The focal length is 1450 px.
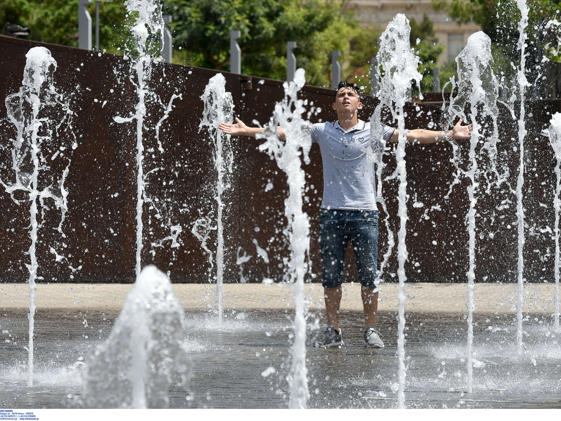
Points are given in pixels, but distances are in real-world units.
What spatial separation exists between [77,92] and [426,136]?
7282 millimetres

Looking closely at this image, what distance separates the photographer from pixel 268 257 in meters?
16.2

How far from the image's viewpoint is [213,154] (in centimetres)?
1590

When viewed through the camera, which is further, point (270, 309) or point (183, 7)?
point (183, 7)

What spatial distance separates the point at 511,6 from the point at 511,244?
416 cm

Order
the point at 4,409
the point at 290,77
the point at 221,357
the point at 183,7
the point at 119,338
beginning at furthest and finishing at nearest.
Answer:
the point at 183,7, the point at 290,77, the point at 221,357, the point at 4,409, the point at 119,338

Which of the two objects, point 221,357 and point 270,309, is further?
point 270,309

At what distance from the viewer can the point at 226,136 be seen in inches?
631

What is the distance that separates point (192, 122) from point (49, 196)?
1725 millimetres

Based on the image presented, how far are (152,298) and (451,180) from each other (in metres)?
12.8

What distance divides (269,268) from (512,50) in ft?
18.6

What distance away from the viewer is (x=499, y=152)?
16.3 m

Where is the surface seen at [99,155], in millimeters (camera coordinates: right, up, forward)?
(-1913, 580, 15249)

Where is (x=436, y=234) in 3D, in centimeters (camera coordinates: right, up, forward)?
(176, -27, 1631)

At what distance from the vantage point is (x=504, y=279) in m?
16.4

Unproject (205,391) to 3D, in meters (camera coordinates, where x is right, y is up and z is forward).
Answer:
(-0.35, -0.85, 6.81)

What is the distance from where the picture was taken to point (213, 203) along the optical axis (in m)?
15.9

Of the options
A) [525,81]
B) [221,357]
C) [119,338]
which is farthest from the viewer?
[525,81]

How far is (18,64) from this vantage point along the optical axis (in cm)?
1497

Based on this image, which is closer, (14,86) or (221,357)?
(221,357)

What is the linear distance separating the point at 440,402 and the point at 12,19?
1966 inches

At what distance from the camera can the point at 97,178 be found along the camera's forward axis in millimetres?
15264

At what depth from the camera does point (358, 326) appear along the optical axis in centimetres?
1069
